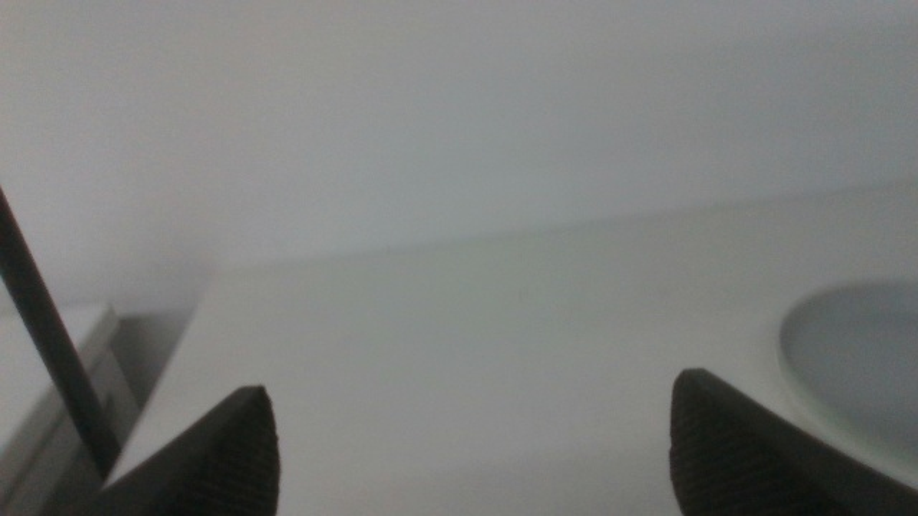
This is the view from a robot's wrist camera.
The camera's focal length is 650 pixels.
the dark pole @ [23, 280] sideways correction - left 0.24 m
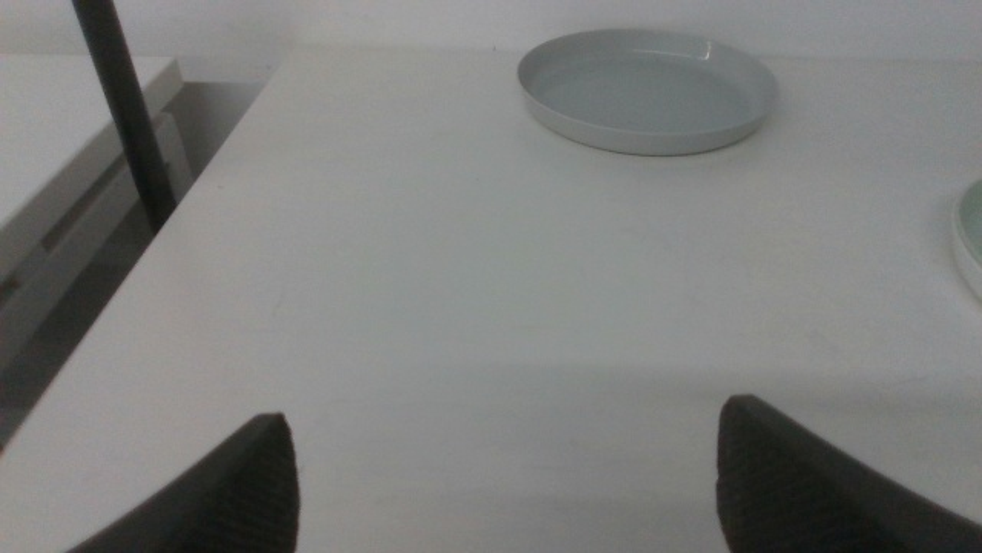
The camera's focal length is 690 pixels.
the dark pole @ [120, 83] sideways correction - left 0.20 m
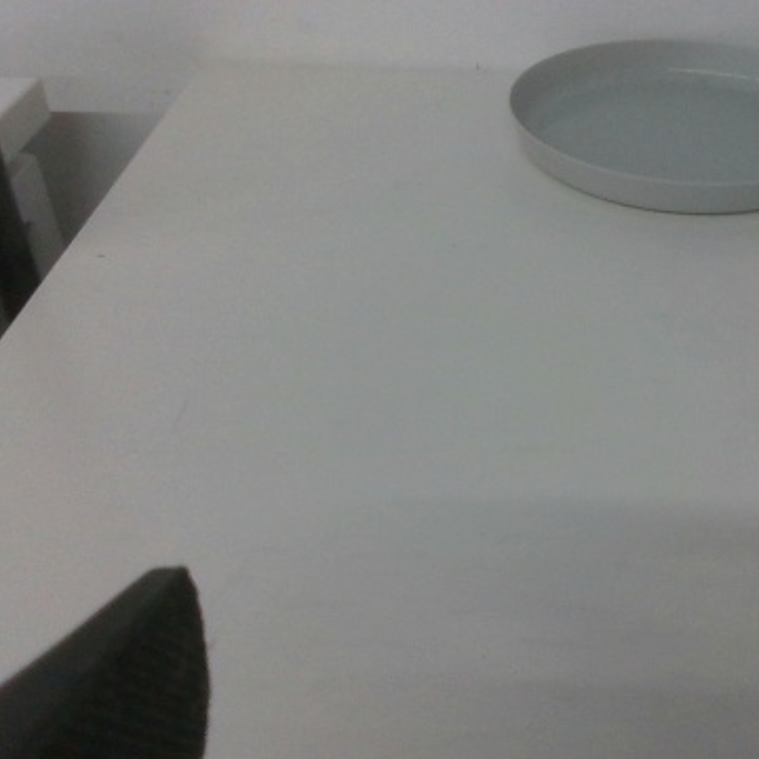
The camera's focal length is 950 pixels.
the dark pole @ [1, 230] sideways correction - left 0.20 m
